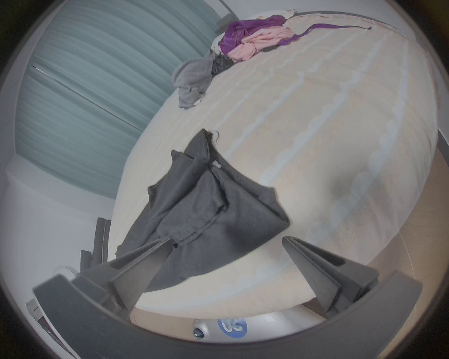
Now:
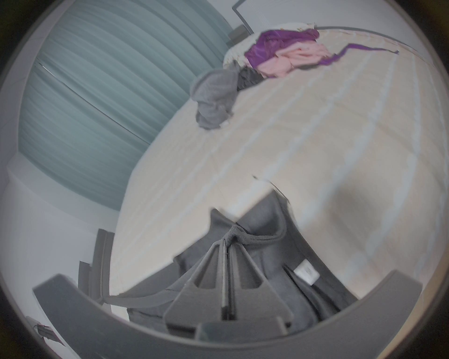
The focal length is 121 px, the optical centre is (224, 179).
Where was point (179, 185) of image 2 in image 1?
[162, 154]
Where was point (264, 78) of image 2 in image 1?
[234, 63]
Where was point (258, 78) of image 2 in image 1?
[229, 63]
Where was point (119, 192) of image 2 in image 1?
[117, 180]
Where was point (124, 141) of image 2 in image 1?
[119, 131]
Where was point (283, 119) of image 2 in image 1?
[234, 91]
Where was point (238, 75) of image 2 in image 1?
[213, 62]
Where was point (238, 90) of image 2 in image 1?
[213, 74]
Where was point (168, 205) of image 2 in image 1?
[153, 171]
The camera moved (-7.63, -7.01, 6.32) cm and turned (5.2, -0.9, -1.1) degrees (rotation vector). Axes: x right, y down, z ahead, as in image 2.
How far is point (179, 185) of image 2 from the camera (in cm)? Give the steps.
Match in image 1: (162, 154)
Lens distortion: too large to triangulate
Estimated depth ≈ 31.6 cm
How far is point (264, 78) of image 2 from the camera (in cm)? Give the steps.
Match in image 1: (234, 63)
Lens distortion: too large to triangulate
Estimated depth ≈ 30.5 cm
